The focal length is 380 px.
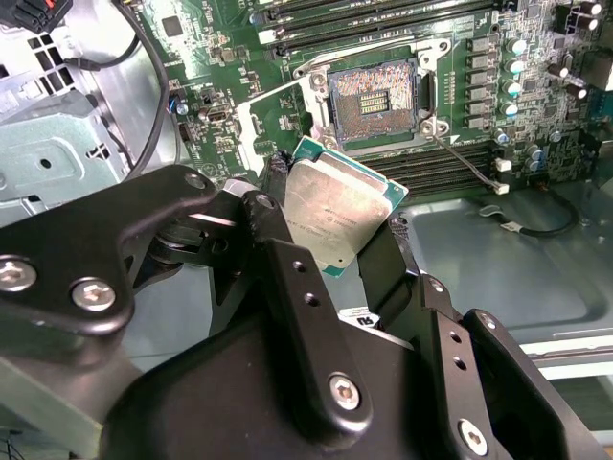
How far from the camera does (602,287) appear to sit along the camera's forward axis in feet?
0.71

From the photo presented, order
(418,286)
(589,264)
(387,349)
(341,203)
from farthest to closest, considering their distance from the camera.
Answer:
(589,264) > (341,203) > (418,286) > (387,349)

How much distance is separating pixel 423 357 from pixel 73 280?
0.08 metres

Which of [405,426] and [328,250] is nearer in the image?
[405,426]

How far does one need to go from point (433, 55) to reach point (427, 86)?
2.0 centimetres

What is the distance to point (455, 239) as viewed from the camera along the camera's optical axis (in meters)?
0.28

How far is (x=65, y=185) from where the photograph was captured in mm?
216

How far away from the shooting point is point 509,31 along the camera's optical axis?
23.7cm

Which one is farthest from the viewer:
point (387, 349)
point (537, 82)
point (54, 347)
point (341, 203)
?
point (537, 82)

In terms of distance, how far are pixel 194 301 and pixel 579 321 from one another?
0.24m

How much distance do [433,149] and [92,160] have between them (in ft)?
0.74

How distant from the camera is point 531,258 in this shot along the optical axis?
24.9cm

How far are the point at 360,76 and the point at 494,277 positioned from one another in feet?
0.52

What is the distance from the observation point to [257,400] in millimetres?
63

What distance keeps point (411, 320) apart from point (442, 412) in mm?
39

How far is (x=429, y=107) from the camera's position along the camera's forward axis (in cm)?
26.5

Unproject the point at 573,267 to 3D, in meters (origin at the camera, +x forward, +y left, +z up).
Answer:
(0.234, -0.167, -0.025)

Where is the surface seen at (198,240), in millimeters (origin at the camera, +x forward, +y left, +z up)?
(110, 31, -4)

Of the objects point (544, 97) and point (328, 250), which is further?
point (544, 97)

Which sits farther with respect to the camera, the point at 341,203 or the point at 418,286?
the point at 341,203

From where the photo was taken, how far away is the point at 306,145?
13.5 centimetres

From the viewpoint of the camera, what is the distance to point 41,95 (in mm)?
233

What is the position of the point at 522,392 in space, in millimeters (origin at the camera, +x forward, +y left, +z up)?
(91, -53, -40)
